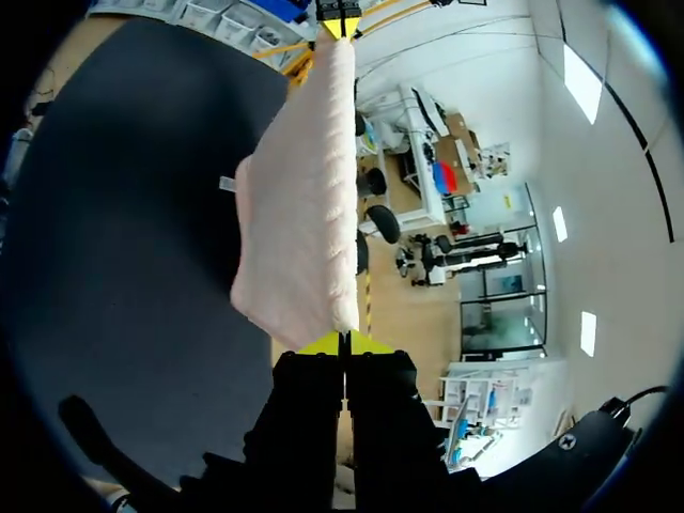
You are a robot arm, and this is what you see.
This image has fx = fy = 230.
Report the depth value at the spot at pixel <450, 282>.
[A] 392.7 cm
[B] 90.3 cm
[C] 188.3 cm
A
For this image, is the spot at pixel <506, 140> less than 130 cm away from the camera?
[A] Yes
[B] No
B
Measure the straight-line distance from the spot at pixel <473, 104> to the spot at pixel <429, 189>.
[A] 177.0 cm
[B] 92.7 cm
A
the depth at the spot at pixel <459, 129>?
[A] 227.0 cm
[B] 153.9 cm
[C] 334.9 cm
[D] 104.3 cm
A
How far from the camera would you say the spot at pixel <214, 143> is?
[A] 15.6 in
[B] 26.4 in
A
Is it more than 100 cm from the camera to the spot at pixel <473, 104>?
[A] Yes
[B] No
A
